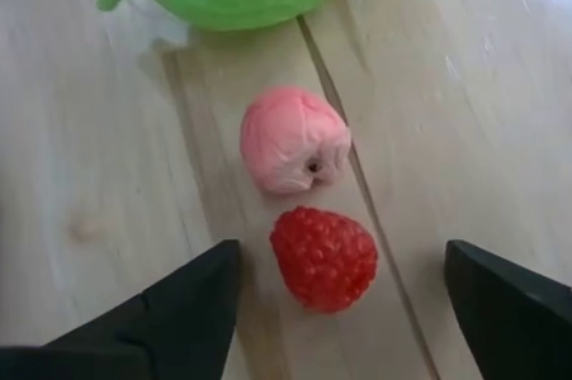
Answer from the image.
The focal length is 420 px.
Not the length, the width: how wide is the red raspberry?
2.3 cm
